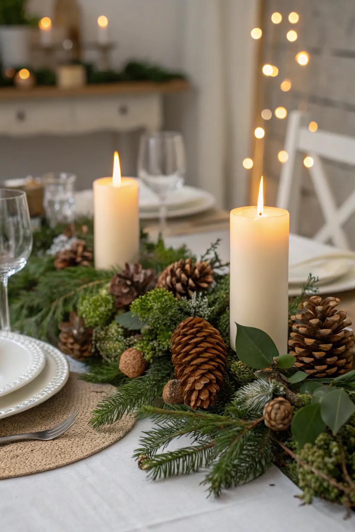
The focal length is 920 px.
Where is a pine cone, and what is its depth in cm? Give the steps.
Position in the image: (198, 361)
Opposite edges: (194, 317), (202, 407)
Apparent size = √((202 - 194)² + (407 - 317)²) = 90 px
True size ≈ 9.5 cm
Distance = focal length × true size / apparent size = 920 × 9.5 / 90 = 97.1 cm
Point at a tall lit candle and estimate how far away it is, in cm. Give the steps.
Position in the image: (260, 270)
Opposite edges: (262, 177), (279, 353)
Apparent size = √((279 - 262)² + (353 - 177)²) = 177 px
True size ≈ 19.2 cm
Distance = focal length × true size / apparent size = 920 × 19.2 / 177 = 99.8 cm
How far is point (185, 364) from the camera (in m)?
0.971
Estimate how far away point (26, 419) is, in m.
1.001
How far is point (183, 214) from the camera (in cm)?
176.0
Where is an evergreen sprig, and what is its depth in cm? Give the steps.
Position in the image: (133, 394)
Opposite edges: (91, 424), (172, 365)
Apparent size = √((172 - 91)² + (424 - 365)²) = 100 px
True size ≈ 10.8 cm
Distance = focal length × true size / apparent size = 920 × 10.8 / 100 = 99.4 cm
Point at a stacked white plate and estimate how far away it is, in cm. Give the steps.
Position in the image: (152, 202)
Opposite edges: (75, 203), (214, 201)
Apparent size = √((214 - 75)² + (203 - 201)²) = 139 px
True size ≈ 27.3 cm
Distance = focal length × true size / apparent size = 920 × 27.3 / 139 = 180.7 cm
